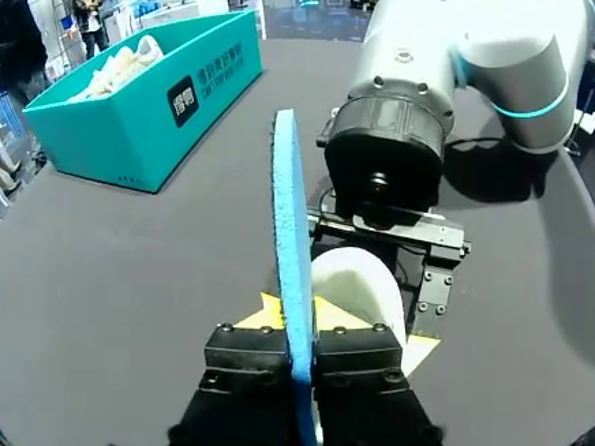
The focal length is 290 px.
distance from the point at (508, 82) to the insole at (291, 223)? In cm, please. approximately 23.1 cm
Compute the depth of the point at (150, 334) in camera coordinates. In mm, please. approximately 225 mm
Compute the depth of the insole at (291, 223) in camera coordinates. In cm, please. approximately 8.8 cm
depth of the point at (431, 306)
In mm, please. approximately 161 mm
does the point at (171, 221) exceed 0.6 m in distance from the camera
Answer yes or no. no
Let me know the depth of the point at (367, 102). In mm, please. approximately 140 mm
